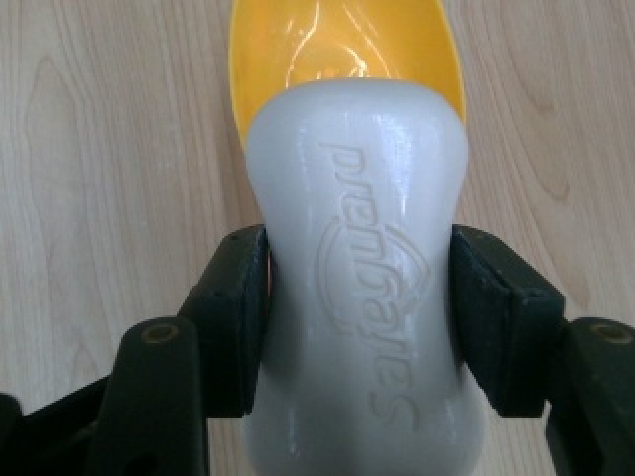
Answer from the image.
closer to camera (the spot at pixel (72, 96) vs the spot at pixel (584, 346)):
the spot at pixel (584, 346)
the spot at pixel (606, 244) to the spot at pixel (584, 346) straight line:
16.5 centimetres
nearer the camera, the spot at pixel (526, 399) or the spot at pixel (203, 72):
the spot at pixel (526, 399)
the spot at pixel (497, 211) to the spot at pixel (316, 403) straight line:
15.1 centimetres
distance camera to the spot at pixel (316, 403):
7.7 centimetres
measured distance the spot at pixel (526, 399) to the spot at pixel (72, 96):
20.8 centimetres
